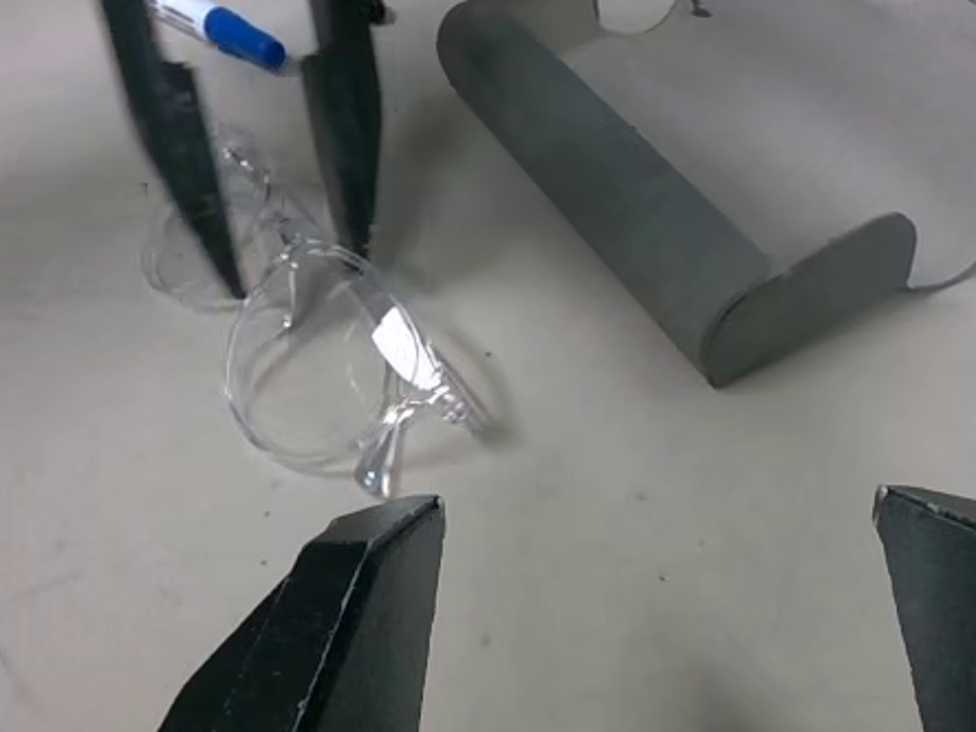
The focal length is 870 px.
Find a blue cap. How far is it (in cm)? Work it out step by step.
Location: (230, 31)
Opposite edges: (206, 20), (285, 59)
Apparent size = sqrt((285 - 206)^2 + (59 - 20)^2) = 88 px
Physical size ≈ 2.8 cm
Depth = focal length * physical size / apparent size = 870 * 2.8 / 88 = 27.7 cm
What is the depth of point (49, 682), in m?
0.16
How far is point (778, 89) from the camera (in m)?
0.26
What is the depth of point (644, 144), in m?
0.20
